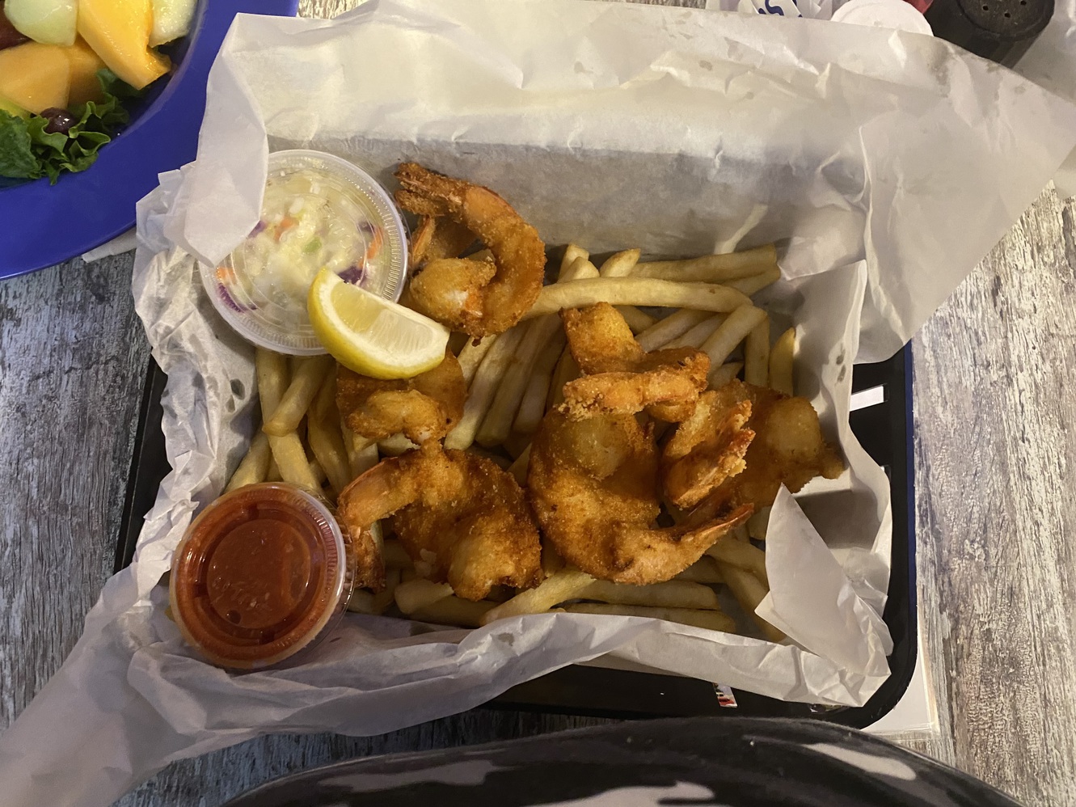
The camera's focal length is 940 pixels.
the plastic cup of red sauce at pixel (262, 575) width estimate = 6.4 cm
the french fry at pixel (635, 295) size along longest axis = 7.7 cm
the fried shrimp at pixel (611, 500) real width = 4.9 cm
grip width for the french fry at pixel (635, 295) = 1.0 cm
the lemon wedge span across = 2.6 cm
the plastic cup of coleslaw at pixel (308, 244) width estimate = 7.4 cm
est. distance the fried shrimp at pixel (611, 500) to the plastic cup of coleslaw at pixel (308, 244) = 14.3 cm
